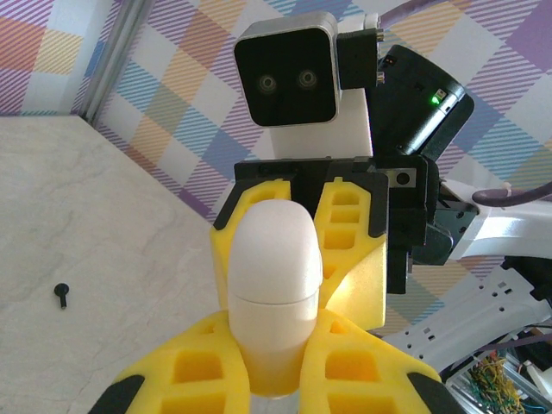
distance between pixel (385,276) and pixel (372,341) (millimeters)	44
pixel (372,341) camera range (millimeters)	71
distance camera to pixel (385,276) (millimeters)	112
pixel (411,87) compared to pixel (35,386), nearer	pixel (411,87)
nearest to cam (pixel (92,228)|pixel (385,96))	pixel (385,96)
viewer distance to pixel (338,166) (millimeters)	151
